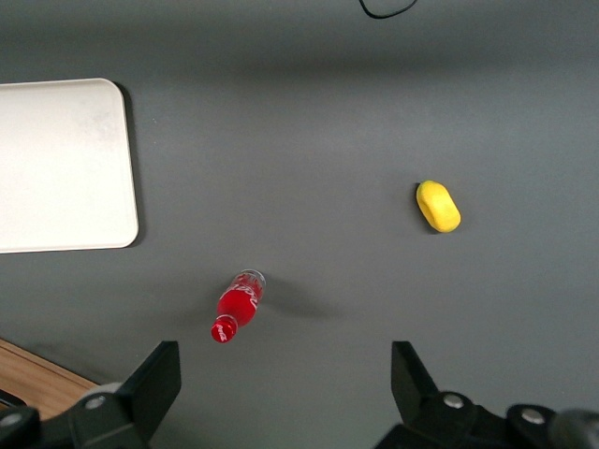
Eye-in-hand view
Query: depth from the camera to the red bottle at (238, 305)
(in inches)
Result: Looks like 18.6 in.
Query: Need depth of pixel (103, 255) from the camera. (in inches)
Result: I'd estimate 23.9 in.
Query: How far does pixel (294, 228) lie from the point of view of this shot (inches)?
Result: 23.4 in, roughly.
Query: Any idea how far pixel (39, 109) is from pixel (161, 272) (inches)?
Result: It comes to 12.8 in.
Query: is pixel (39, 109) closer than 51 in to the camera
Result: Yes.
